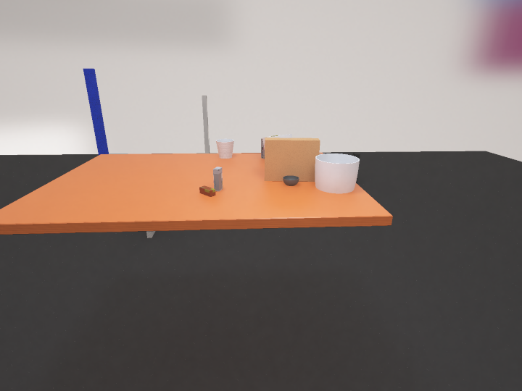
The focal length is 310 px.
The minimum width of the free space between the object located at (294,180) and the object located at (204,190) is 23.2 cm.
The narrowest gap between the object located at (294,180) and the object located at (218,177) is 19.9 cm.
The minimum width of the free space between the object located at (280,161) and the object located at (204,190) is 20.6 cm.
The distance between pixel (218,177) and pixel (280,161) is 22.3 cm.
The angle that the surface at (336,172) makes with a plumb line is 1 deg.
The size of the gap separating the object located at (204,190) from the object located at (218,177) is 2.2 cm.
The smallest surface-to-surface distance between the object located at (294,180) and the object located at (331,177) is 5.1 cm.
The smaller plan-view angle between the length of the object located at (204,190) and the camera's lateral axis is 41 deg.
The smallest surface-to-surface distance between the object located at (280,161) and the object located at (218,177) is 15.7 cm.
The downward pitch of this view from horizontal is 21 deg.
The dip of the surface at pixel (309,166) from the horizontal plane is 90 deg.
